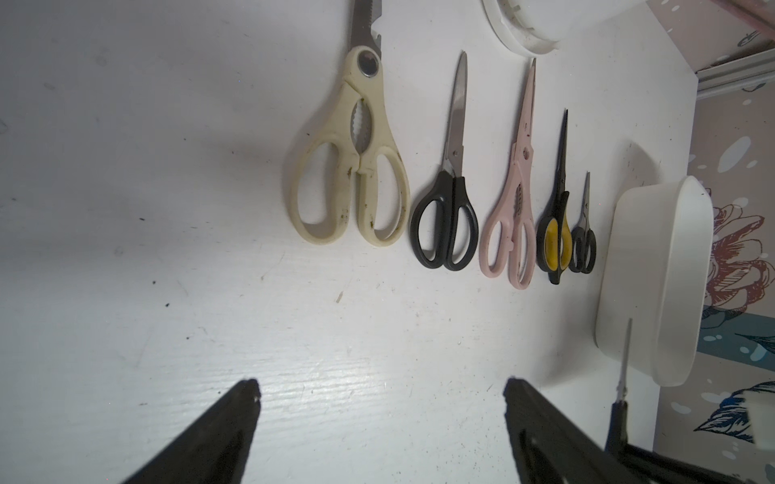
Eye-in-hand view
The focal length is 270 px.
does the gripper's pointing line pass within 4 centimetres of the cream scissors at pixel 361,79 no
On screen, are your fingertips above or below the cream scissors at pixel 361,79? below
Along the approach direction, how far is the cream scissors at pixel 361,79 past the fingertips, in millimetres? 135 millimetres
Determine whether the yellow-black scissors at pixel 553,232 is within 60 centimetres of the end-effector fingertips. yes
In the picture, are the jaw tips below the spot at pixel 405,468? no
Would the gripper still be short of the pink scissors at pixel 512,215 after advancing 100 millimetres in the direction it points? yes
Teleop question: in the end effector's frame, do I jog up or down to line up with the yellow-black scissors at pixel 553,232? down
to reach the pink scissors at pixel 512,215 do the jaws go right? yes
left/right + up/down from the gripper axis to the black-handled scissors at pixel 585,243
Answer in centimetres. 24.8 centimetres to the right and 6.8 centimetres down
